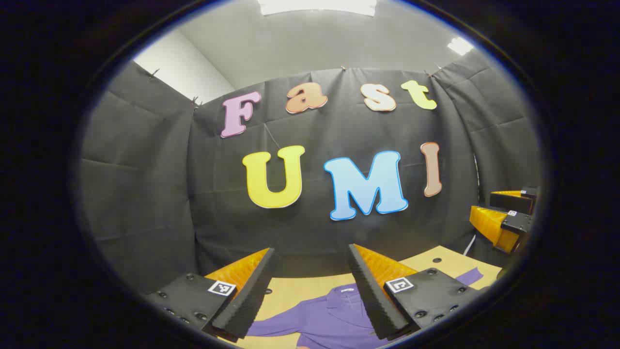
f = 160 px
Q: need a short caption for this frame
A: Wrist view of a purple garment on a table in front of a "Fast UMI" backdrop.
Q: Say the depth of the black cloth wall at (338, 228). I need it in m. A rough figure will do. Answer in JSON.
A: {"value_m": 0.70}
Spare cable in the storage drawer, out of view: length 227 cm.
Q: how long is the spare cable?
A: 227 cm
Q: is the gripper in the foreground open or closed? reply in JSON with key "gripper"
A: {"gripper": "open"}
Q: Is the wooden table at (301, 289) less than 0.3m away from where the picture was taken? Answer in JSON.
A: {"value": false}
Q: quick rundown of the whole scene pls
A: A fisheye view shows a purple garment lying on a light wooden table, with two black and orange gripper fingers in the foreground. Black cloth hangs around the workspace, with colorful letters spelling "Fast UMI" on it. Another black and orange gripper is partly visible on the right.
Q: Report the depth value at pixel (184, 148). I need it in m. A rough figure will do. Answer in JSON.
A: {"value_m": 0.88}
